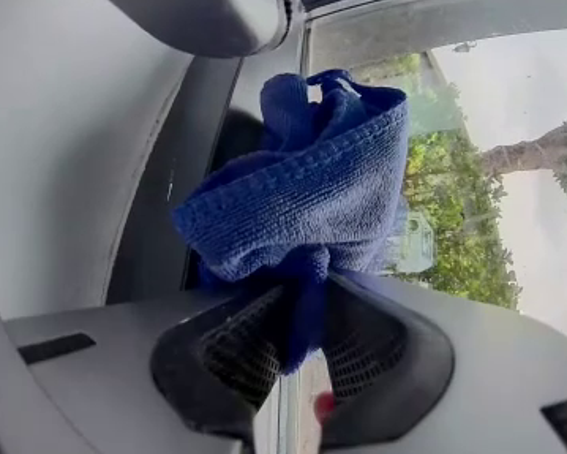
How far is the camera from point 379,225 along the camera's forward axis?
8.9 centimetres

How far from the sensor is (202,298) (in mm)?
82

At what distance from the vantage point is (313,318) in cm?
10.3

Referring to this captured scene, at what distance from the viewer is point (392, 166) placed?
7.9cm

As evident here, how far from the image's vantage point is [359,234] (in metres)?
0.089

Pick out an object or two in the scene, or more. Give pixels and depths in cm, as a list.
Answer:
- cloth (302, 184): 7.4 cm

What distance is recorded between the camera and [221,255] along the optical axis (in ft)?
0.256

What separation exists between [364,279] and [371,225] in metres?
0.024

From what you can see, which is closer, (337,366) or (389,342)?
(389,342)

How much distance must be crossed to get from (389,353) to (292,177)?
0.202 ft

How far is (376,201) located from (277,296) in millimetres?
53

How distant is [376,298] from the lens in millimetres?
81

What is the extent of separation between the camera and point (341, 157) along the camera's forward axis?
0.243 ft

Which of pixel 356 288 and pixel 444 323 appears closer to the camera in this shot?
pixel 444 323

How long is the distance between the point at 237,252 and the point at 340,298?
1.81 inches

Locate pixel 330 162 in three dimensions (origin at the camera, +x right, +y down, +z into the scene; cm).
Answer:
(1.5, -2.0, 7.4)

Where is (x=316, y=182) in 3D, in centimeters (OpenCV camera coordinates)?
(1.0, -1.4, 7.4)
